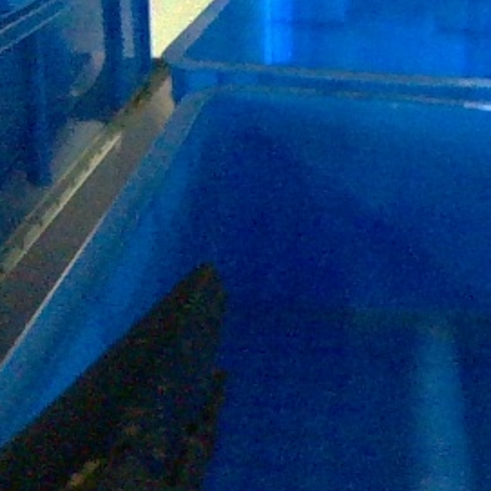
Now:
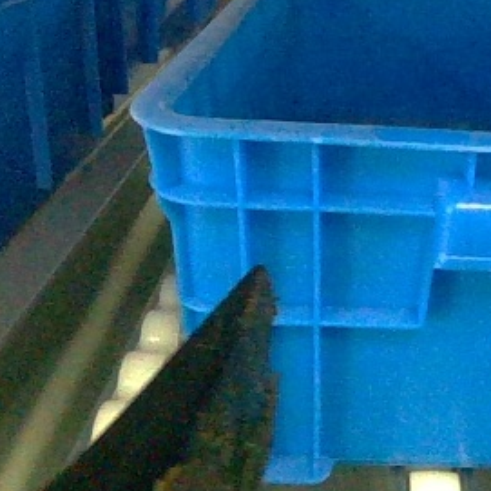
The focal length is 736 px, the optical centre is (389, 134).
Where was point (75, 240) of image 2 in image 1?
out of view
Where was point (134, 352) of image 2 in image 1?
out of view
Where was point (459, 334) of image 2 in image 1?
out of view
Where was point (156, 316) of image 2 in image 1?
out of view
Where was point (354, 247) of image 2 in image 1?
out of view
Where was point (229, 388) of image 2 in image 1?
on the gripper
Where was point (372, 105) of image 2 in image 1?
[318, 290]
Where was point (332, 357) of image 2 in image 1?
out of view
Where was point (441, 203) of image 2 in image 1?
out of view
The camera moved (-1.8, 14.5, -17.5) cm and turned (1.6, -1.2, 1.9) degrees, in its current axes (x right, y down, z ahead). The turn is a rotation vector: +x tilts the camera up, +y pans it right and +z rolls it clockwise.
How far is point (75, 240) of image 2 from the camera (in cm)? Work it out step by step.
Same point in image 1: out of view, so can't triangulate
Depth ≈ 43.2 cm
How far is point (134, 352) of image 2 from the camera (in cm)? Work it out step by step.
Same point in image 1: out of view, so can't triangulate
Depth ≈ 38.4 cm
